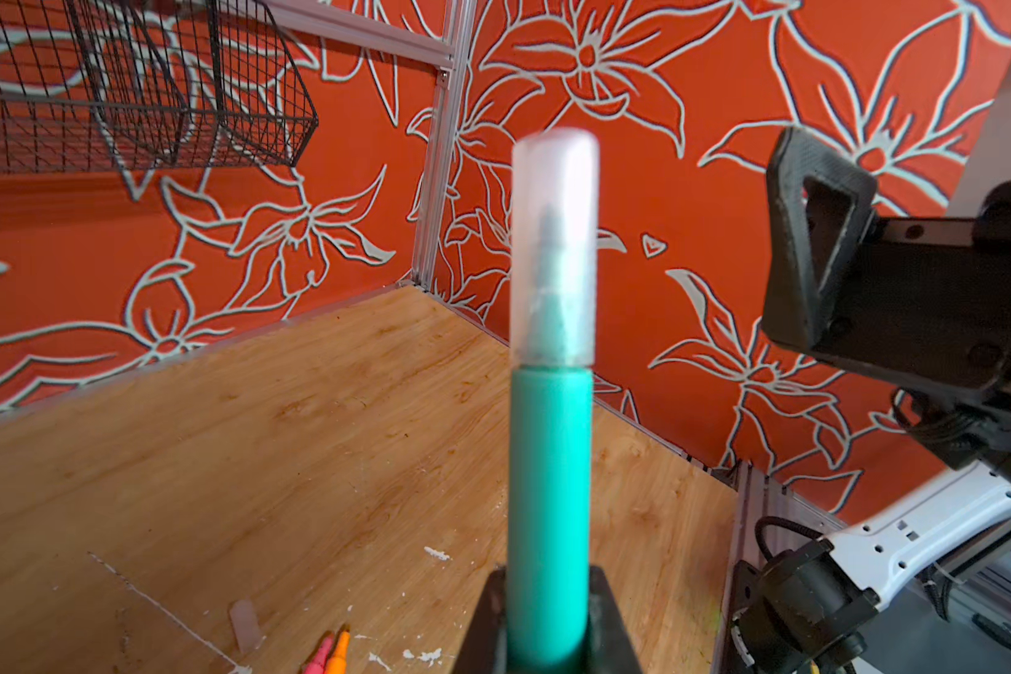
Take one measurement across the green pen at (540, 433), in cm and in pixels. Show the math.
True size ≈ 1.3 cm
Endpoints: (511, 433), (590, 434)
Size in pixels = √((590 − 511)² + (434 − 433)²) = 79 px
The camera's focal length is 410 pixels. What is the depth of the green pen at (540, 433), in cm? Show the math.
Distance = focal length × true size / size in pixels = 410 × 1.3 / 79 = 6.7 cm
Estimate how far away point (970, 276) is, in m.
0.142
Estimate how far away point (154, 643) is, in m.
0.322
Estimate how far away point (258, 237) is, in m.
0.590
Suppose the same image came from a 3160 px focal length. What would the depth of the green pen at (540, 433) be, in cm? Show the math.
Distance = focal length × true size / size in pixels = 3160 × 1.3 / 79 = 52.0 cm
